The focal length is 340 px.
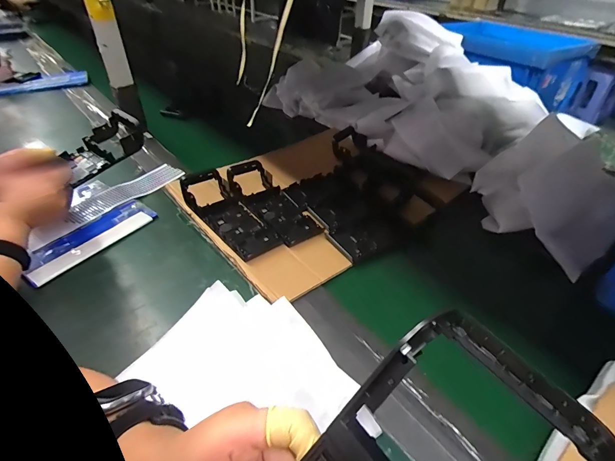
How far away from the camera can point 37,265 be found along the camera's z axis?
0.536 meters

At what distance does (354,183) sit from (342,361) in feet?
1.299

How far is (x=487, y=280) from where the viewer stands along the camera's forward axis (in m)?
0.670

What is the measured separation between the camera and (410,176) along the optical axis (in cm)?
75.1

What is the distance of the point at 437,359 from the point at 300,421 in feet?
0.976

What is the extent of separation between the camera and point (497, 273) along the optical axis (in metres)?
0.663

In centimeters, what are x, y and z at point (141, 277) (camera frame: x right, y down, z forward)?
(-25.4, 7.2, 52.6)

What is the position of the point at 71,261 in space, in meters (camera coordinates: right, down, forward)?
(-0.370, 0.048, 0.538)

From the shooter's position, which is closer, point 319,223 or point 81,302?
point 81,302

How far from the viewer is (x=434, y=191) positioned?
717mm

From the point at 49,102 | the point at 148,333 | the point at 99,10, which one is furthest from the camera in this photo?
the point at 49,102

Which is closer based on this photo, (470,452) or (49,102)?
(470,452)

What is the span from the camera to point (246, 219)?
620mm

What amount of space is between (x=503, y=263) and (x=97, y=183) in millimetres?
822

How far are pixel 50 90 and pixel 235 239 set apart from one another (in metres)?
1.090

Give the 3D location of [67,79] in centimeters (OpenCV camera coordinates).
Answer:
(-84.8, -53.6, 121.5)

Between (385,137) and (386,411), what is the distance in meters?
0.627

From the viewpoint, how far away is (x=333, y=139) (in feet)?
2.678

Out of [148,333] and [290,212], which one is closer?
[148,333]

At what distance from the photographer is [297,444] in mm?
163

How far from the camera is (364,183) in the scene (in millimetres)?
714

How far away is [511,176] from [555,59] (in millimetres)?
1325

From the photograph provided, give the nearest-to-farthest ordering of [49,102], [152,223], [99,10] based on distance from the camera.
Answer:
[152,223] → [99,10] → [49,102]
